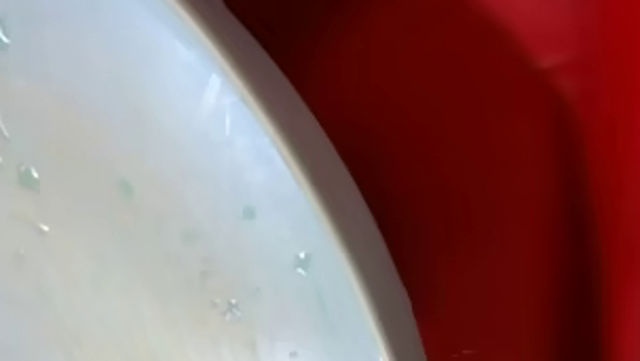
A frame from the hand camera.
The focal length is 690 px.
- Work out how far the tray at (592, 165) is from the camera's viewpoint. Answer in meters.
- about 0.09 m
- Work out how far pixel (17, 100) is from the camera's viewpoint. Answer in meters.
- about 0.14 m
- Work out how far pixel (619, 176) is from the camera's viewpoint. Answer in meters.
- about 0.09 m
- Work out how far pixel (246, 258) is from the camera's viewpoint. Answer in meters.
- about 0.12 m
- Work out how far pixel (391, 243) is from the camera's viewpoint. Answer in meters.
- about 0.12 m
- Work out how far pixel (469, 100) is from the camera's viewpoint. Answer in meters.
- about 0.10 m
